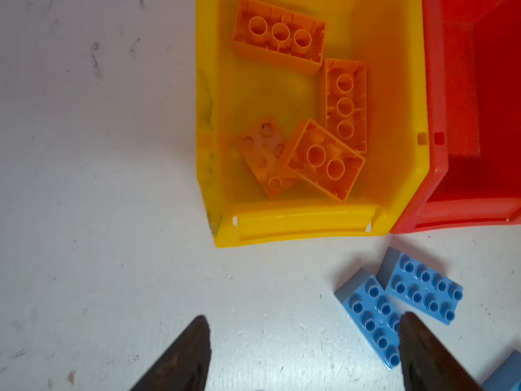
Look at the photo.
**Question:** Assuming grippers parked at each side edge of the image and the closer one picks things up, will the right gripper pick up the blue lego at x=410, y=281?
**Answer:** Yes.

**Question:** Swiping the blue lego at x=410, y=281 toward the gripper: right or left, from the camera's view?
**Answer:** Left.

